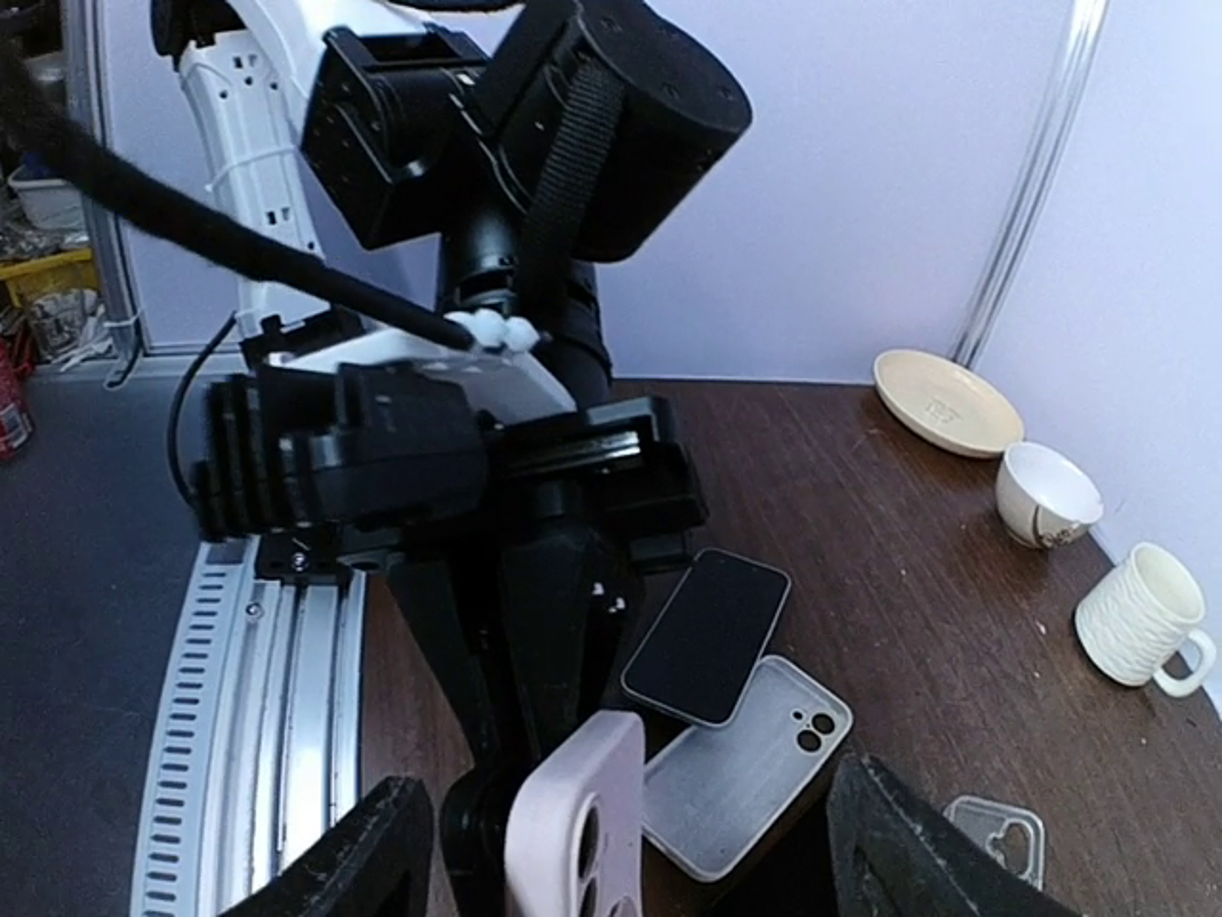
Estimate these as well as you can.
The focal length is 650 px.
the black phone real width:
3 inches
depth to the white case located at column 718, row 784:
13 inches
